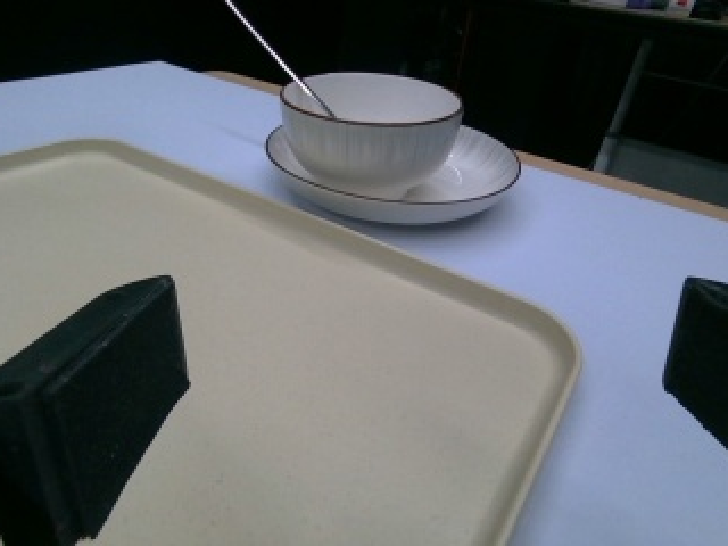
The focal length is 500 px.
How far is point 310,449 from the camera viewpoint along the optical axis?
172mm

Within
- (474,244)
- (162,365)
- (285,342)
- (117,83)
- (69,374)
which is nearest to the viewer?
(69,374)

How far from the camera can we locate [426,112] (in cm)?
33.5

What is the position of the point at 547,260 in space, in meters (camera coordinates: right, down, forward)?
(0.110, -0.008, 0.293)

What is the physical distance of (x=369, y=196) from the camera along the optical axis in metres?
0.301

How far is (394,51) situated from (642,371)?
1.648 m

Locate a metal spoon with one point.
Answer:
(278,62)

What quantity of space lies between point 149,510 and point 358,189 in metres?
0.200

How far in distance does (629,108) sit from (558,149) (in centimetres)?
24.1

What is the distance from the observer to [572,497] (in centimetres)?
16.7

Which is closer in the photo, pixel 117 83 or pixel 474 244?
pixel 474 244

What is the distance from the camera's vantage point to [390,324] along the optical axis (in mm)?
231

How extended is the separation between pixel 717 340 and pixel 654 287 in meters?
0.230

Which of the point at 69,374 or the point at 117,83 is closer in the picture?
the point at 69,374

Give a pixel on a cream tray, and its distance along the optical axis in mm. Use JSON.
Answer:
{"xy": [490, 331], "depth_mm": 230}

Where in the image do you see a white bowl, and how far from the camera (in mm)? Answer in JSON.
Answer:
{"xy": [376, 142], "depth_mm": 270}

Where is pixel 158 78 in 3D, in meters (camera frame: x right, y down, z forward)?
(-0.233, -0.221, 0.566)

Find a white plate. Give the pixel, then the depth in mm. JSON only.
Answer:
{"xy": [478, 176], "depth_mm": 353}

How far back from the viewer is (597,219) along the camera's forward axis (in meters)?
0.344

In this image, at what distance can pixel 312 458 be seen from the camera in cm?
17.0

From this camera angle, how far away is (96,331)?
6.8 cm
